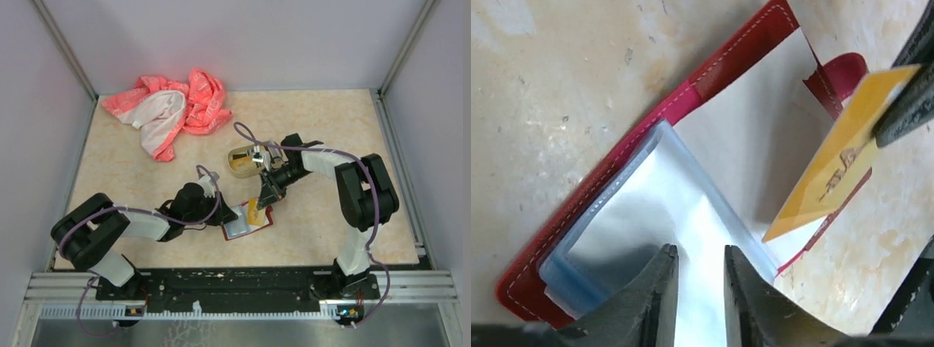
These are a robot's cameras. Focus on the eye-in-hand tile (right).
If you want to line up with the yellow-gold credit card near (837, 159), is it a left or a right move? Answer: right
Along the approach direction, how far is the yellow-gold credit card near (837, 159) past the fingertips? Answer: approximately 1.3 inches
